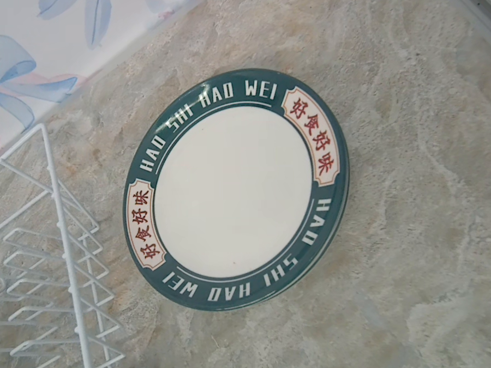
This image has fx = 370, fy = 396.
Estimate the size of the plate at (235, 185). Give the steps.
True span ~ 19.4 cm
Edge pixels: (154, 288), (316, 94)
Span in pixels = sqrt((316 - 154)**2 + (288 - 94)**2) = 253 px
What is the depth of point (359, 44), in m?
0.320
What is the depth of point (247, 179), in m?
0.319
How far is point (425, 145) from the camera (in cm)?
26.9
